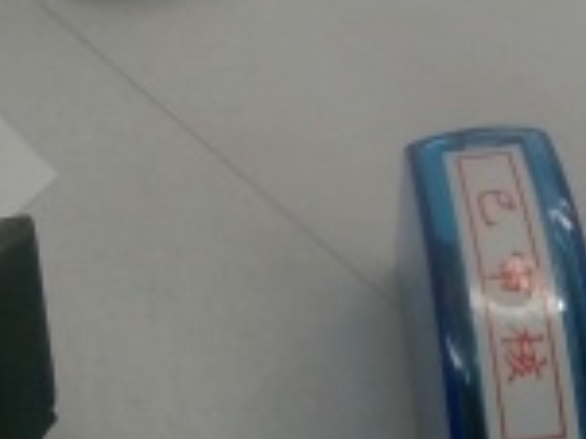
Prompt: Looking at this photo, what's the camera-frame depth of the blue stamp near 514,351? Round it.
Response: 9 centimeters.

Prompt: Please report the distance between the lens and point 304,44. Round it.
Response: 18 centimeters.

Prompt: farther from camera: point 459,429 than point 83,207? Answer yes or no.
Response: No.

